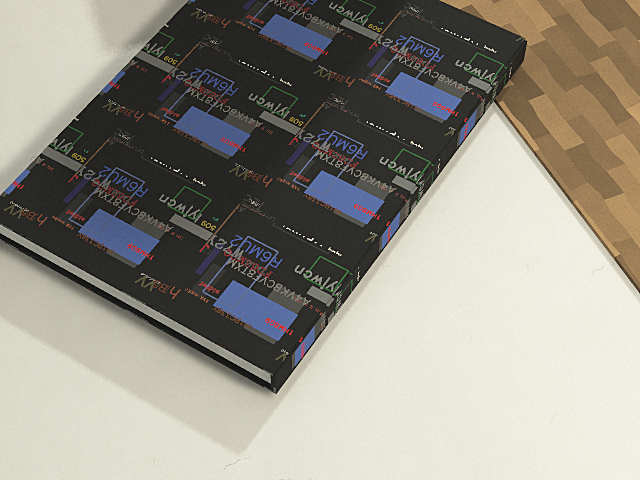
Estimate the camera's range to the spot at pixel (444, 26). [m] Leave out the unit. 0.561
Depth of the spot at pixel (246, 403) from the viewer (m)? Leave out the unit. 0.477
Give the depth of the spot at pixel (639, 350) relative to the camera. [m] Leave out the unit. 0.491
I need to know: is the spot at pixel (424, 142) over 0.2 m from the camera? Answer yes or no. yes
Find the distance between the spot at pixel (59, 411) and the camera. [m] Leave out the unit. 0.475
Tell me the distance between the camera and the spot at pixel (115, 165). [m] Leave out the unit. 0.518
